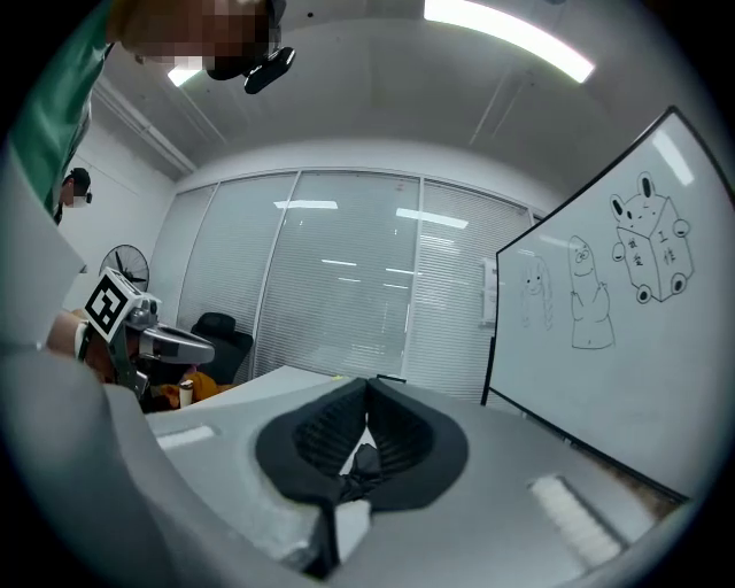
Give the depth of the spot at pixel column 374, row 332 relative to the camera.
~1149mm
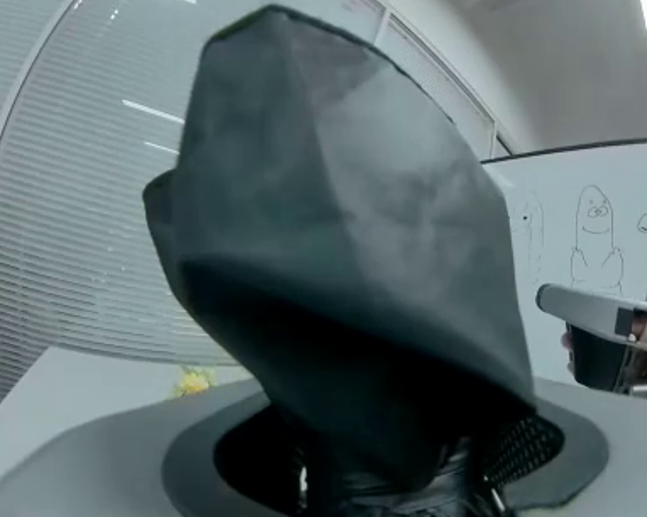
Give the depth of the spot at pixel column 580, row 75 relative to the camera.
~1283mm
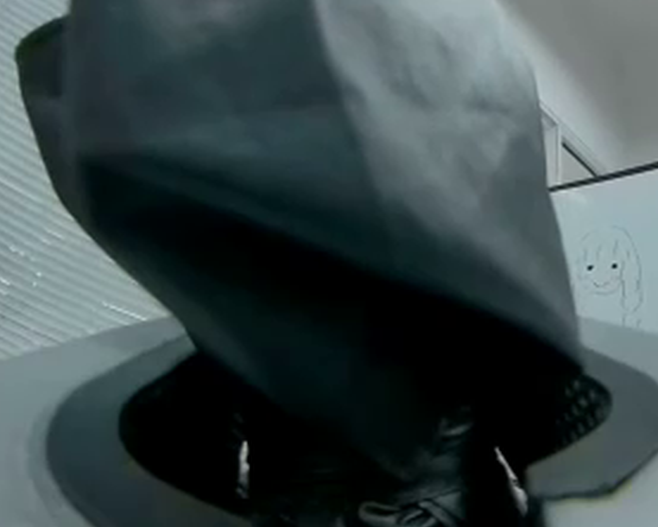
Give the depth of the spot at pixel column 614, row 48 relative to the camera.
~1845mm
